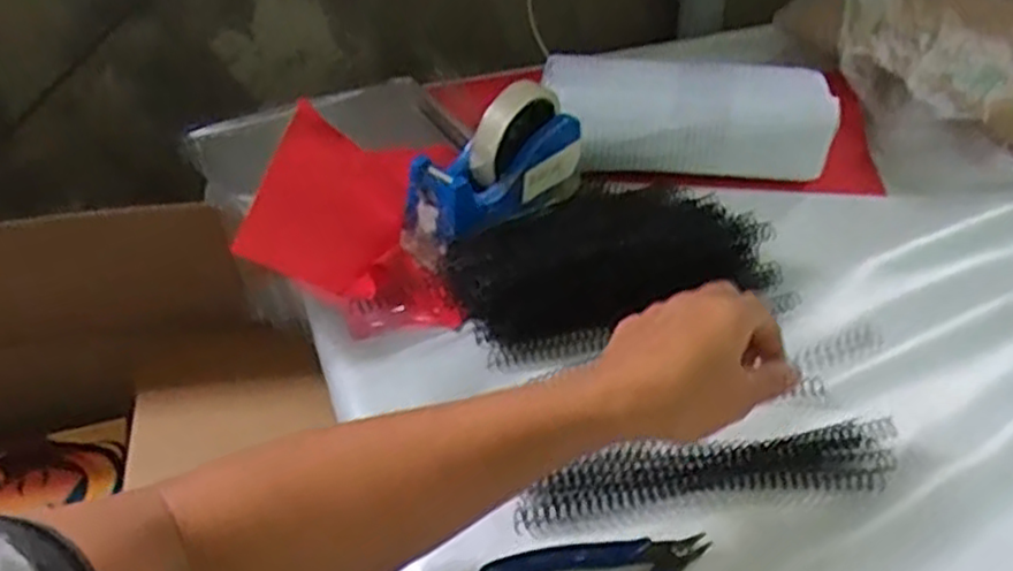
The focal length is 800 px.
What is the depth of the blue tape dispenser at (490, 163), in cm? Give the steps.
Opposite edges: (404, 249), (575, 116)
Actual span: about 16.4 cm
Apparent span = sqrt((575 - 404)^2 + (249 - 116)^2) = 217 px
Distance = focal length * actual span / apparent span = 800 * 16.4 / 217 = 60.5 cm
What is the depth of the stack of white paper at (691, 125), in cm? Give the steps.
Opposite edges: (544, 85), (839, 99)
Actual span: about 26.6 cm
Apparent span = sqrt((839 - 544)^2 + (99 - 85)^2) = 295 px
Distance = focal length * actual span / apparent span = 800 * 26.6 / 295 = 72.1 cm
